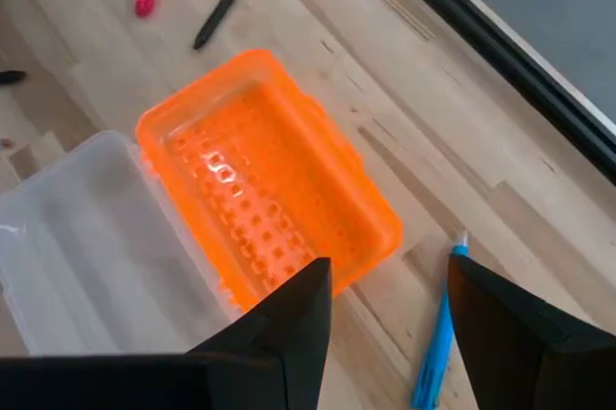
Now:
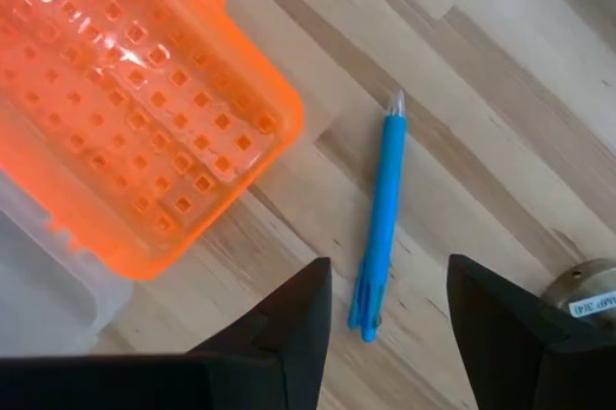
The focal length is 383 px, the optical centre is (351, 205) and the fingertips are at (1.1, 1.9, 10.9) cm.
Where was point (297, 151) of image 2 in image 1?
[389, 261]
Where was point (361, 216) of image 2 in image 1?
[430, 318]
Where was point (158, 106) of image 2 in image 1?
[299, 218]
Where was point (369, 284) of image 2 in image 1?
[432, 370]
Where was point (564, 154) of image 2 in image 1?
[585, 292]
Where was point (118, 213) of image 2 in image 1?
[253, 287]
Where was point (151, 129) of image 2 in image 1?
[291, 232]
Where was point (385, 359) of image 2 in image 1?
out of view
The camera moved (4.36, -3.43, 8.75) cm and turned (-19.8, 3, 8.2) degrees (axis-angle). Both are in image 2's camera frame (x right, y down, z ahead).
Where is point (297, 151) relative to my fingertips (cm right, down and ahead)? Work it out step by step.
Match in image 1: (389, 261)
Lens distortion: small
Without the rotation = (389, 261) rotated by (19.8, -3, -8.2) degrees = (367, 123)
Shift in x = 367 - 297 = 70 px
Pixels from centre = 367 - 351 = 16 px
Depth = (focal length · move right - pixels from centre · move ahead) / shift = (383 · 4.36 - 16 · 8.75) / 70 = (1669.88 - 140) / 70 = 1529.88 / 70 = 21.9 cm
Right of the camera = (x - centre x) · depth / focal length = (297 - 351) · 21.9 / 383 = -3.1 cm
Down from the camera = (y - centre y) · depth / focal length = (151 - 205) · 21.9 / 383 = -3.1 cm
Offset = (right, down, depth) - fingertips = (-3.1, -3.1, 21.9) - (1.1, 1.9, 10.9) = (-4.2, -5.0, 11.0) cm
Would the fingertips close on that exact spot? no
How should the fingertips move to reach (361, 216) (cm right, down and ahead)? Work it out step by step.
Match in image 1: (430, 318)
Lens distortion: small
Without the rotation = (430, 318) rotated by (19.8, -3, -8.2) degrees = (412, 172)
Shift in x = 412 - 361 = 51 px
Pixels from centre = 412 - 351 = 61 px
Depth = (focal length · move right - pixels from centre · move ahead) / shift = (383 · 4.36 - 61 · 8.75) / 51 = (1669.88 - 533.75) / 51 = 1136.13 / 51 = 22.3 cm
Right of the camera = (x - centre x) · depth / focal length = (361 - 351) · 22.3 / 383 = 0.6 cm
Down from the camera = (y - centre y) · depth / focal length = (216 - 205) · 22.3 / 383 = 0.6 cm
Offset = (right, down, depth) - fingertips = (0.6, 0.6, 22.3) - (1.1, 1.9, 10.9) = (-0.5, -1.3, 11.4) cm
Would the fingertips close on that exact spot? no
